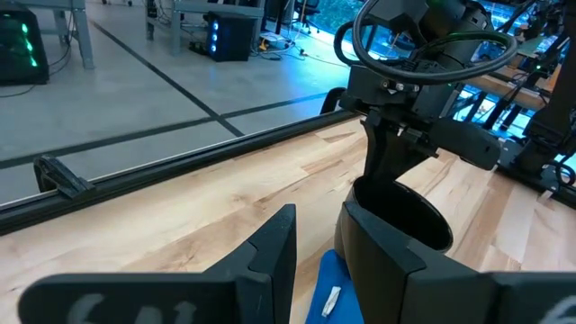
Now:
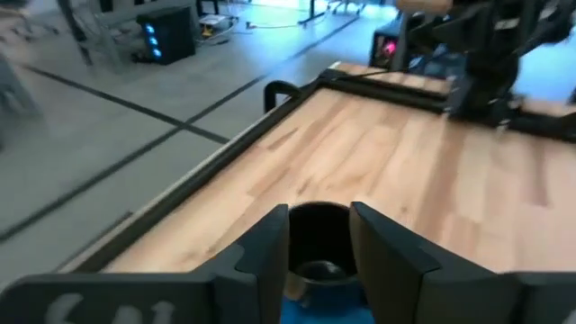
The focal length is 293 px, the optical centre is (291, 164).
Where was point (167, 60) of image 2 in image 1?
[220, 58]
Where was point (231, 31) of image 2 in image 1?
[285, 52]
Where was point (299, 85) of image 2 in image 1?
hidden
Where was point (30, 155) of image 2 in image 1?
[71, 98]
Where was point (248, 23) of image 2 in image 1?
[302, 51]
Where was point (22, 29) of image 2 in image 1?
out of view
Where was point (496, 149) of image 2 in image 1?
[540, 209]
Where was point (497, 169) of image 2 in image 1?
[540, 226]
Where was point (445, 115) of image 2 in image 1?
[494, 167]
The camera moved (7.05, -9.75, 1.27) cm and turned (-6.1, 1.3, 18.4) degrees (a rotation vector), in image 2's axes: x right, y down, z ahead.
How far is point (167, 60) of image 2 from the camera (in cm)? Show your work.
In image 1: (220, 58)
Lens distortion: small
With the camera's turn undone = (220, 58) rotated by (6.1, -1.3, -18.4) degrees = (173, 52)
Shift in y = 52 - 60 = -8 px, too small to triangulate
Depth by eye ≈ 335.4 cm
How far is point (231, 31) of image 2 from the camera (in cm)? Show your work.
In image 1: (285, 52)
Lens distortion: small
With the camera's turn undone = (285, 52) rotated by (6.1, -1.3, -18.4) degrees = (236, 24)
Shift in y = 24 - 31 = -7 px, too small to triangulate
Depth by eye ≈ 437.2 cm
